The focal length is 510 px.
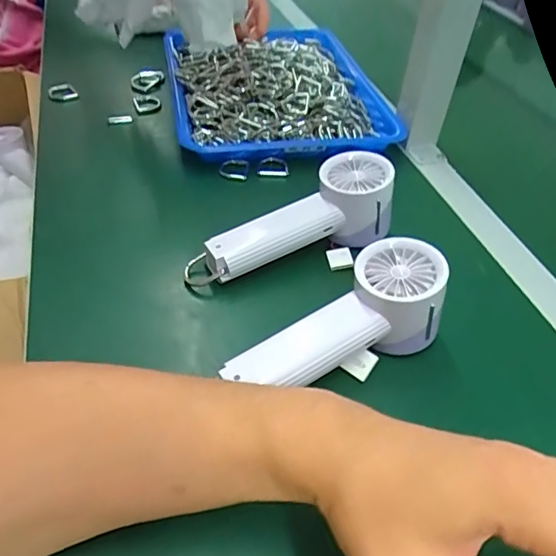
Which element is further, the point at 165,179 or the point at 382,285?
the point at 165,179

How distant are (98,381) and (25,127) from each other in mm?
622

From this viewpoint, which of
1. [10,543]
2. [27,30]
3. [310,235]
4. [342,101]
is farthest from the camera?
[27,30]

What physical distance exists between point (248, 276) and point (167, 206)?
0.233 m

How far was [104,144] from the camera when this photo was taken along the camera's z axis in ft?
1.826

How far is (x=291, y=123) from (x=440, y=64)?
164mm

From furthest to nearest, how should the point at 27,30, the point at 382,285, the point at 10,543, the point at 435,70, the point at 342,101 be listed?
the point at 27,30 → the point at 342,101 → the point at 435,70 → the point at 382,285 → the point at 10,543

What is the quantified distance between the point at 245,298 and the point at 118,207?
0.801 feet

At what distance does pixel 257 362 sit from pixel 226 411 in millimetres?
102

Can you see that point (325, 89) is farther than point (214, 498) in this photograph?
Yes

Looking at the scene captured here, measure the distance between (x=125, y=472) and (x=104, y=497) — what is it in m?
0.015

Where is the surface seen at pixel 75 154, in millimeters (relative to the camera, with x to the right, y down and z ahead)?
(-208, -127, 523)

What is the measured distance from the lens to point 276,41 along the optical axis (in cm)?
67.4

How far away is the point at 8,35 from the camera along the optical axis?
757mm

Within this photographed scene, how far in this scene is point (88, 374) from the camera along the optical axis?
0.882 ft

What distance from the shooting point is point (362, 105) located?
2.046 feet

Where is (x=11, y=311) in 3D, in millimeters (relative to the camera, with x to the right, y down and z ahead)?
(-224, 28, 428)

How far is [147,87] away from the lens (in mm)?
653

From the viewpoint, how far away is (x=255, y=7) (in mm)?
670

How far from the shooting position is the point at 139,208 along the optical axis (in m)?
0.593

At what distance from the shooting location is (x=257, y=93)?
58.7 cm

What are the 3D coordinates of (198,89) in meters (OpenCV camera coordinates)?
(-0.093, -0.219, 0.590)

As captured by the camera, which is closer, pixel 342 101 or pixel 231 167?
pixel 231 167
